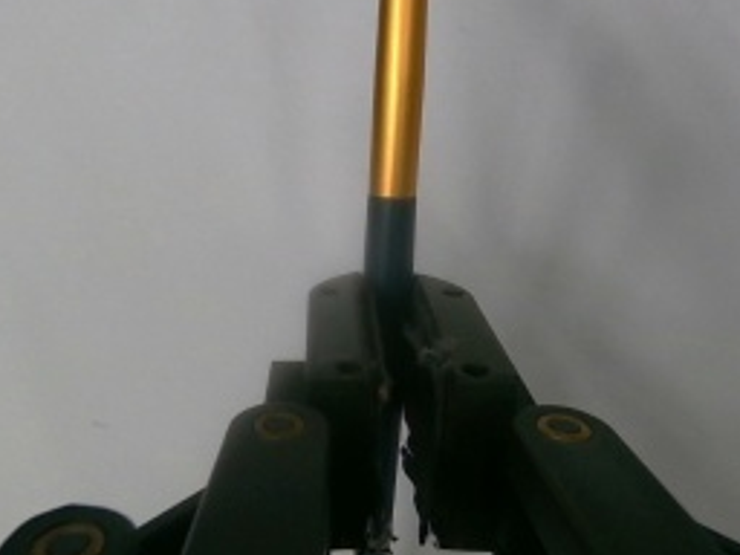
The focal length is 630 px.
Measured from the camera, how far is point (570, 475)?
6.1 centimetres

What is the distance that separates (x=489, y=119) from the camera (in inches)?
6.02

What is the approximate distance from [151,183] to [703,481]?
0.496 feet

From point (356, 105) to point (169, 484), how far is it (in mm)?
109

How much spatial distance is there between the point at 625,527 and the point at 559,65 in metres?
0.122

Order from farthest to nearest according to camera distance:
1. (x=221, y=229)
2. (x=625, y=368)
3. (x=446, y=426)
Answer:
1. (x=221, y=229)
2. (x=625, y=368)
3. (x=446, y=426)

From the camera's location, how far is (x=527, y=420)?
0.230 ft

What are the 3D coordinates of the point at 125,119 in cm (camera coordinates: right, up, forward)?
(-6.8, 4.4, 17.2)

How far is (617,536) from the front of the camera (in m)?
0.052

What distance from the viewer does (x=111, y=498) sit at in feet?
0.535

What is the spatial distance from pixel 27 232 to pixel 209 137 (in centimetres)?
6.2

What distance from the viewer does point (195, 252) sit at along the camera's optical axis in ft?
0.540

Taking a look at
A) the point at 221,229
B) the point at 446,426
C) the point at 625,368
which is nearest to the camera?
the point at 446,426

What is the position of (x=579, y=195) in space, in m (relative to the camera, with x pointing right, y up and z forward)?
(0.047, 0.019, 0.147)

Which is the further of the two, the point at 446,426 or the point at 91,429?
the point at 91,429

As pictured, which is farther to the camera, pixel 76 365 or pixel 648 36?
pixel 76 365

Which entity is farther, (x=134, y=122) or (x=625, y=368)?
(x=134, y=122)

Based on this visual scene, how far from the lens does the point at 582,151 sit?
0.486 feet

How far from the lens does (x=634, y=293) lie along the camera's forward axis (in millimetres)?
143

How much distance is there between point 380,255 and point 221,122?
3.87 inches

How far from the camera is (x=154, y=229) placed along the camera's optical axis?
0.168 metres

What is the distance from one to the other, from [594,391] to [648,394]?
0.037ft

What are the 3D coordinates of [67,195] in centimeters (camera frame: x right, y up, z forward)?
(-8.6, 2.4, 17.4)
